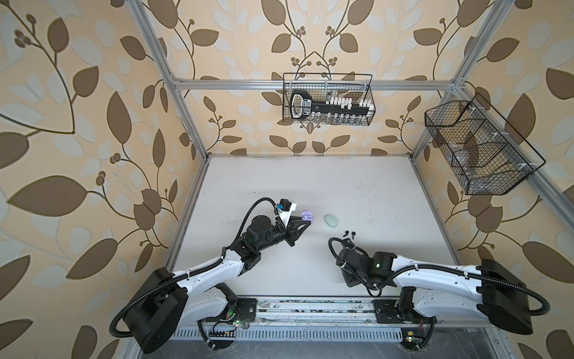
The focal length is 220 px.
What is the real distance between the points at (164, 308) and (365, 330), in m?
0.618
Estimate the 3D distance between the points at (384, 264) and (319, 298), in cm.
31.6
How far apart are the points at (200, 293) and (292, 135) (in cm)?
84.1
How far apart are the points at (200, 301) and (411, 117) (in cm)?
113.6
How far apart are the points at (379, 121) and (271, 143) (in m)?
0.567
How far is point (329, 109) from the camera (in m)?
0.859
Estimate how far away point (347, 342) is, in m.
0.698
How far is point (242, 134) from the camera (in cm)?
115.2
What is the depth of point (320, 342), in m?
0.698
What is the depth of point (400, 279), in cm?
53.3
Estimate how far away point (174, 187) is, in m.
0.985
